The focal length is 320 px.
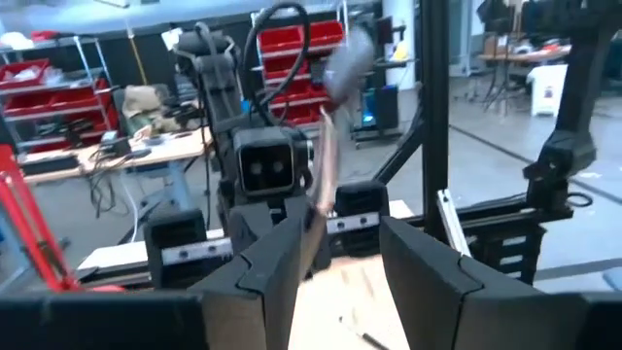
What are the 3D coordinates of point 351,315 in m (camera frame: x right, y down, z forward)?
(0.056, 0.205, 0.468)

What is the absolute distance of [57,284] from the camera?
1.533ft

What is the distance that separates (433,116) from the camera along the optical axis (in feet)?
1.688

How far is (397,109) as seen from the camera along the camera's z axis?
4091 mm

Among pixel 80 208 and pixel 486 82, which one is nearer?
pixel 80 208

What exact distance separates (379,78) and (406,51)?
459 millimetres

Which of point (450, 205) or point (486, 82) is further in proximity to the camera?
point (486, 82)

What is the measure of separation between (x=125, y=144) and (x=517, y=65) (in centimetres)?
469.6

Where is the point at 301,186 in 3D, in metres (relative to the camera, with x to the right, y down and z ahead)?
(-0.010, 0.007, 0.269)

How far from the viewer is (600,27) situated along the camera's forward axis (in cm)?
47.7

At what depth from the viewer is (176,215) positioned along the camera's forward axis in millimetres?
227

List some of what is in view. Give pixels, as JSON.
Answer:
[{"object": "brush", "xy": [326, 175]}]

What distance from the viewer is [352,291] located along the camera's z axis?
1.690ft

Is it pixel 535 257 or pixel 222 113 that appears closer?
pixel 222 113

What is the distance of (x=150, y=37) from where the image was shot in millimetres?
3774

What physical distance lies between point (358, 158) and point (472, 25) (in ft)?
8.905

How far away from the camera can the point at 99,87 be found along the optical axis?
3.717m

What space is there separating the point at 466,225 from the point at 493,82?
15.457ft
